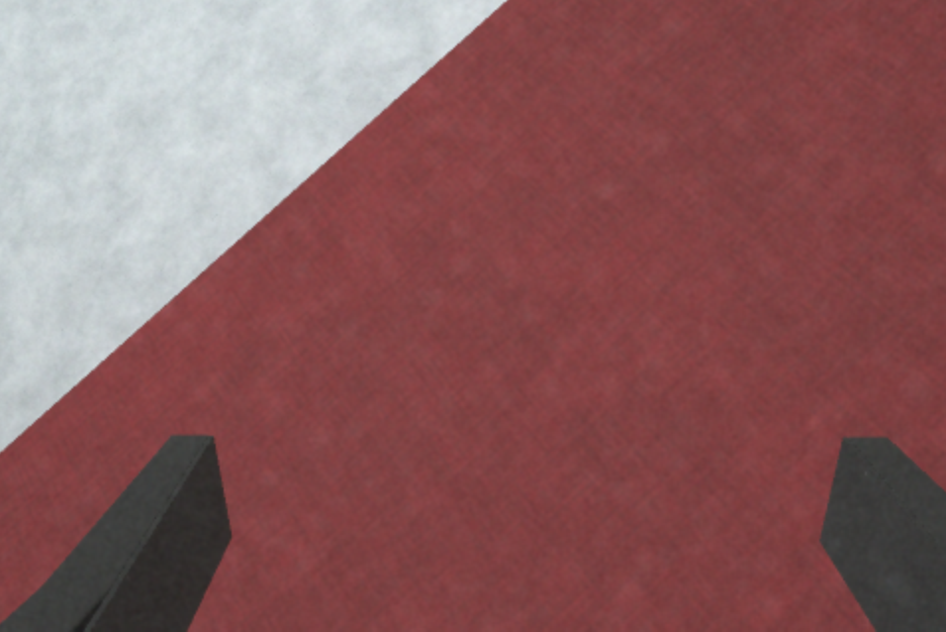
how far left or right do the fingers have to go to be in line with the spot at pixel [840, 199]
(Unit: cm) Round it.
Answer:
Around 7 cm right.
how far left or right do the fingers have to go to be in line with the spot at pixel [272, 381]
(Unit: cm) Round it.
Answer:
Around 6 cm left.
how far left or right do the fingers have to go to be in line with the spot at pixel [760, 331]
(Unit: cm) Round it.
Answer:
Around 6 cm right.
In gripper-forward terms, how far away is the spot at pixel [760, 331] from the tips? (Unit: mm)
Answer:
The spot at pixel [760, 331]: 58 mm.
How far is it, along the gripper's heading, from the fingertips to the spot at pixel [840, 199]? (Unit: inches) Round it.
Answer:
Looks like 3 in.
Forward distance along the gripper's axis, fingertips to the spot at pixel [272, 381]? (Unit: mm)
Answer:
The spot at pixel [272, 381]: 73 mm.
